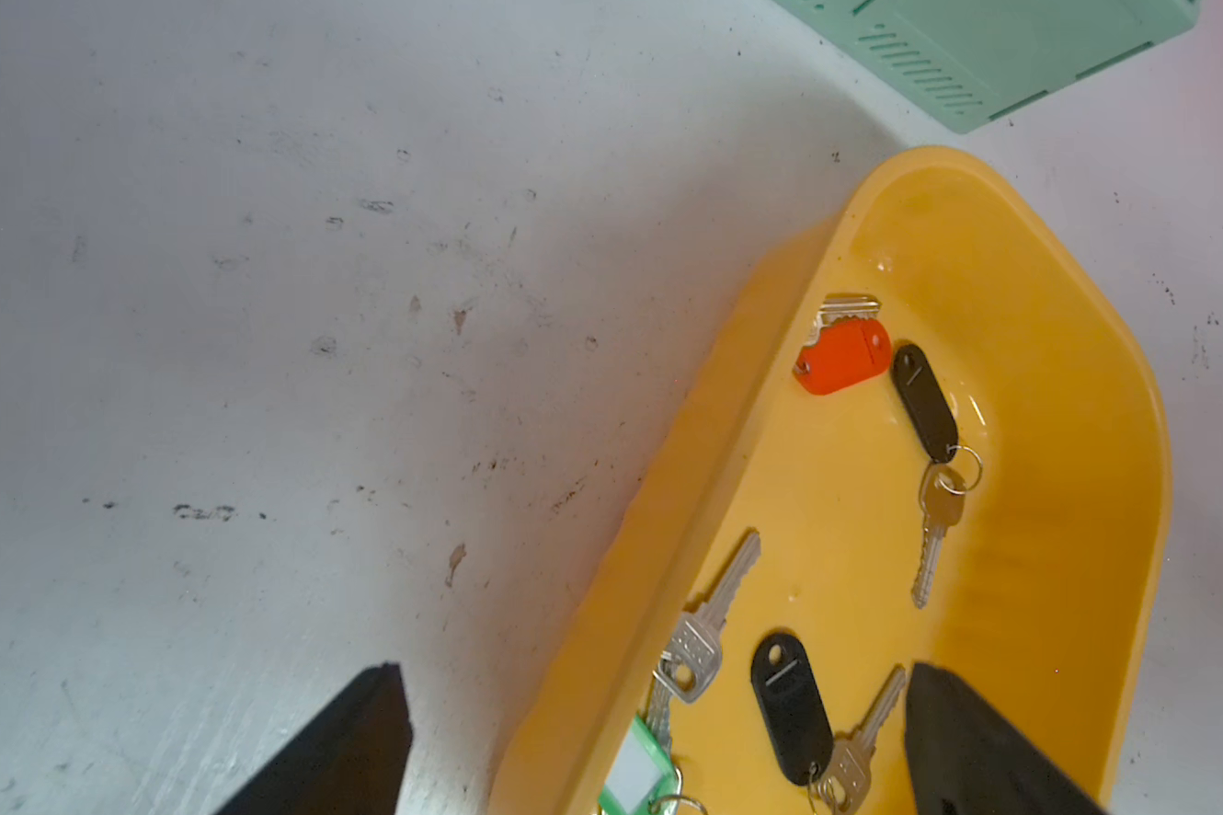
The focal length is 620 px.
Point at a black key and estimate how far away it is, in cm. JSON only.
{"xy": [786, 689], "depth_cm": 20.7}
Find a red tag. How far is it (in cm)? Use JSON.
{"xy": [853, 351], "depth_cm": 23.1}
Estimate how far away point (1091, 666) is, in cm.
20.4
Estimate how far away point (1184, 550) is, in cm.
33.3
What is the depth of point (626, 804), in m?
0.177
